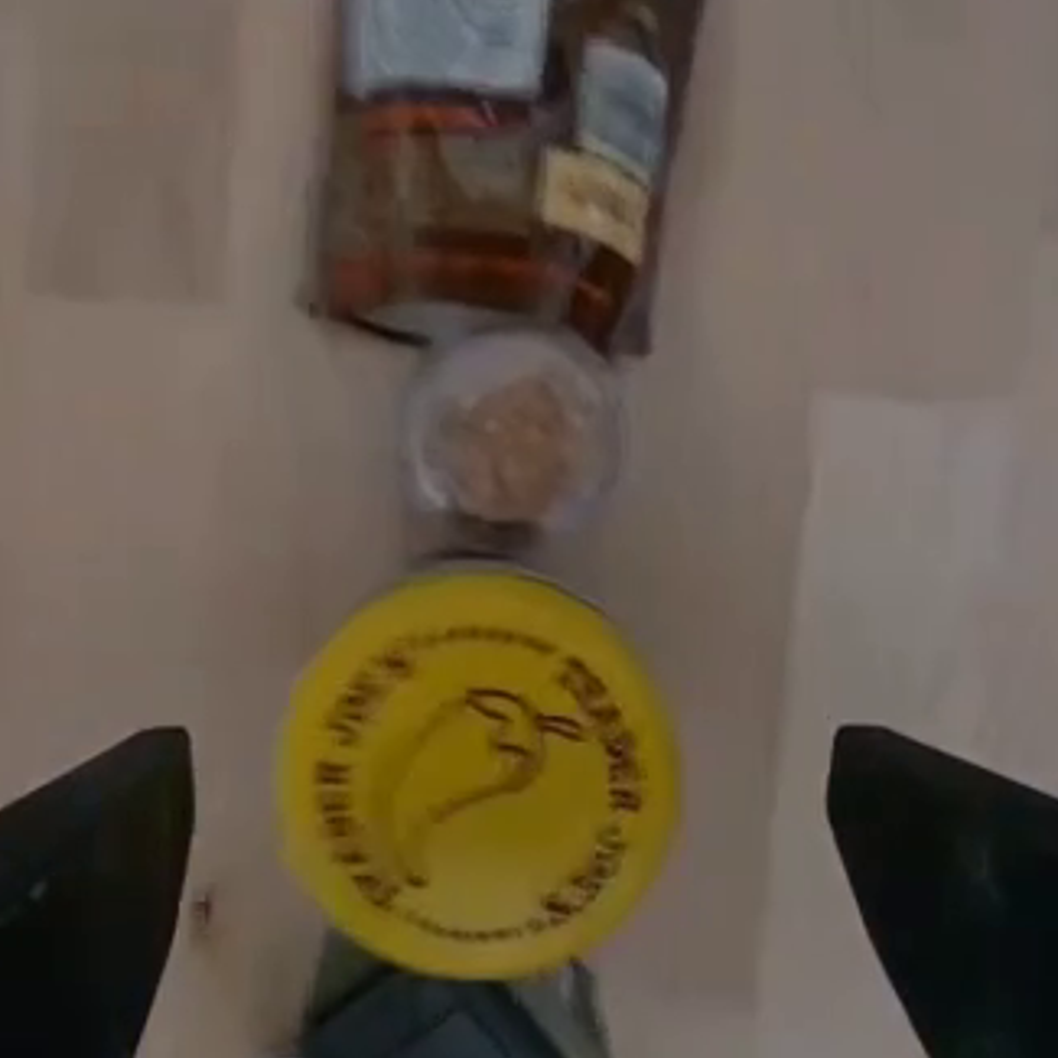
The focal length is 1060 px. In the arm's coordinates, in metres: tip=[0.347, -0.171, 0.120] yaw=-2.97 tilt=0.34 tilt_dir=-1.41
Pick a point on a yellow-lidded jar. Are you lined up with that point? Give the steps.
Yellow-lidded jar: at (480, 766)
Spot straight below the gripper: (509, 752)
Gap right in the picture ≈ -0.003 m
Gap up in the picture ≈ -0.002 m
Picture right, in the arm's axes = (cos(yaw), sin(yaw)) = (cos(-2.97), sin(-2.97)) = (-0.985, -0.171)
Picture up, in the arm's axes = (-sin(yaw), cos(yaw)) = (0.171, -0.985)
Move = gap right * picture right + gap up * picture up = -0.003 * (-0.985, -0.171) + (-0.002) * (0.171, -0.985) = (0.003, 0.002) m
Goal = tip + move = (0.347, -0.171) + (0.003, 0.002) = (0.350, -0.169) m
Length of the move = sqrt(0.003^2 + 0.002^2) = 0.004 m
Lined up (within 0.02 m)? 0.004 < 0.02, so yes
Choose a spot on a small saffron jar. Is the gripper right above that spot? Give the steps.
Small saffron jar: at (512, 431)
Spot straight below the gripper: (509, 752)
Gap right in the picture ≈ 0.004 m
Gap up in the picture ≈ 0.043 m
Picture right, in the arm's axes = (cos(yaw), sin(yaw)) = (cos(-2.97), sin(-2.97)) = (-0.985, -0.171)
Picture up, in the arm's axes = (-sin(yaw), cos(yaw)) = (0.171, -0.985)
Move = gap right * picture right + gap up * picture up = 0.004 * (-0.985, -0.171) + 0.043 * (0.171, -0.985) = (0.003, -0.043) m
Goal = tip + move = (0.347, -0.171) + (0.003, -0.043) = (0.350, -0.214) m
Length of the move = sqrt(0.003^2 + (-0.043)^2) = 0.043 m
Lined up (within 0.02 m)? 0.043 >= 0.02, so no
